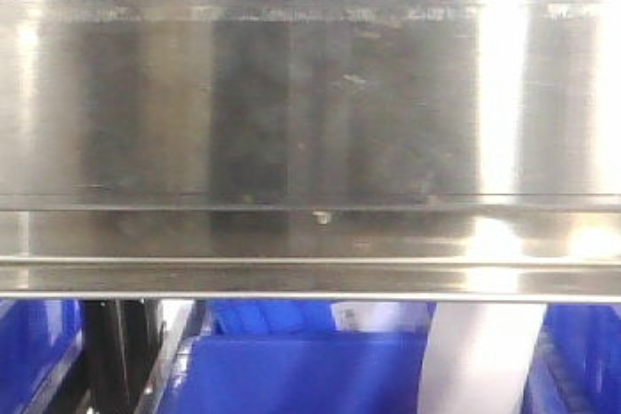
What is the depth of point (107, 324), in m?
1.254
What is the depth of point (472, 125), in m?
0.264
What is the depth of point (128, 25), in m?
0.262
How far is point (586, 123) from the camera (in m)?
0.264
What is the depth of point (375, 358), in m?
0.880
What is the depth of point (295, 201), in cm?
27.5
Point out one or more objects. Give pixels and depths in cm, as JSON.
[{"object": "white paper strip", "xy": [479, 358], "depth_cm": 84.2}]
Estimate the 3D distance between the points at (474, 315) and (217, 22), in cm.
64.6
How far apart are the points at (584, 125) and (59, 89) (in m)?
0.160
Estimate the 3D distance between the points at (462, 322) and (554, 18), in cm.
63.3
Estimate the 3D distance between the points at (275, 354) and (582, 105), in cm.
66.8
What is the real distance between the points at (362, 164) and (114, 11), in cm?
8.8
